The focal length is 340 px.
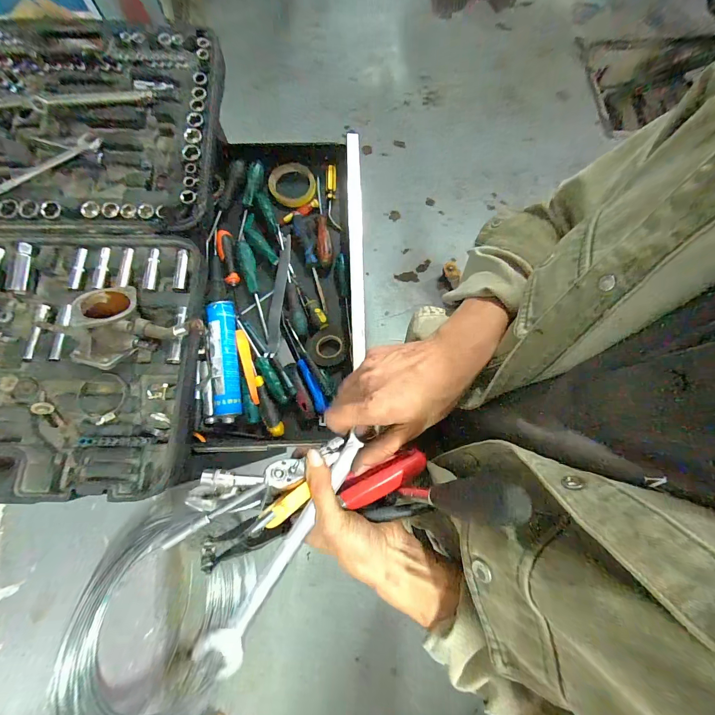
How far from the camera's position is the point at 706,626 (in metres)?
0.113

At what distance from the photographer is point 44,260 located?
501 millimetres

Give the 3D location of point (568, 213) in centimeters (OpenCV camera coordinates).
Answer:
(21.5, -14.7, 34.6)

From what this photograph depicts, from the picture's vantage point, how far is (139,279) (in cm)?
50.6

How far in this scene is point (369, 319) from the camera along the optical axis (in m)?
1.572

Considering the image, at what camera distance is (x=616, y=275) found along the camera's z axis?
19.8cm

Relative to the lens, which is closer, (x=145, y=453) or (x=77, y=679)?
(x=145, y=453)

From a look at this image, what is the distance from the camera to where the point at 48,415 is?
44.9 centimetres

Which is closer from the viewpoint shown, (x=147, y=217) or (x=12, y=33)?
(x=147, y=217)

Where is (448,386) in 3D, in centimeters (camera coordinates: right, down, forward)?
(8.0, 2.6, 29.9)

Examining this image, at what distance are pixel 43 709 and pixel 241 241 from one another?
1183mm

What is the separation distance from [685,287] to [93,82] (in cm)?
83.1

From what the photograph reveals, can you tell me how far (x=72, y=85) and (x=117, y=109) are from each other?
0.105 meters

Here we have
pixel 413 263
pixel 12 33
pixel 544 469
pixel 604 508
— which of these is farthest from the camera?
pixel 413 263

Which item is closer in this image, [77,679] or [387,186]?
[77,679]

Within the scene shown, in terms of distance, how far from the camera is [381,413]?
284 millimetres

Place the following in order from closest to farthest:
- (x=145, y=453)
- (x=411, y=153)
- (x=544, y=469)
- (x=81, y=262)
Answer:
(x=544, y=469) → (x=145, y=453) → (x=81, y=262) → (x=411, y=153)

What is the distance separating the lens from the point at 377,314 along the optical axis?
1.582m

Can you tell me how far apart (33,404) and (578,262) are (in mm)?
628

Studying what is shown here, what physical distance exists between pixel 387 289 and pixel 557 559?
151.8 cm

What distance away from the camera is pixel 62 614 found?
921mm

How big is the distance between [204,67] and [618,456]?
2.491ft

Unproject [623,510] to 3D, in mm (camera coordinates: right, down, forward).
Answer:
(126, 72, 160)
